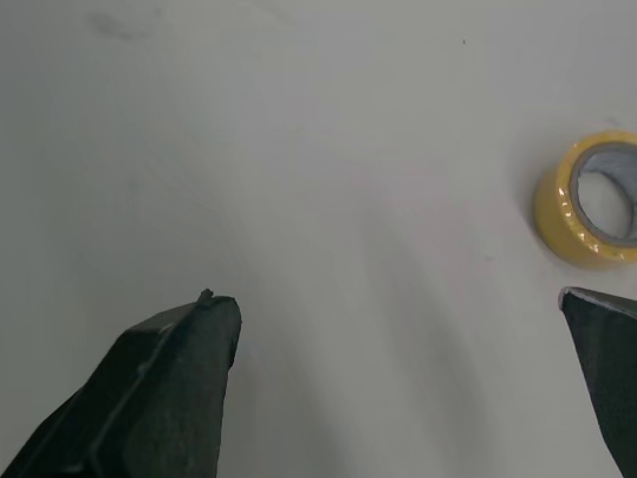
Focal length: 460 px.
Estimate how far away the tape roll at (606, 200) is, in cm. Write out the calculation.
Real size ≈ 4.3 cm
Endpoints: (578, 142), (636, 259)
Size in the image = sqrt((636 - 578)^2 + (259 - 142)^2) = 131 px
Depth = focal length * real size / size in the image = 460 * 4.3 / 131 = 15.1 cm
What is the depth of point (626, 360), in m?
0.076
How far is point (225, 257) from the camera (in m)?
0.141
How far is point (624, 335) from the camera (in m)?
0.076
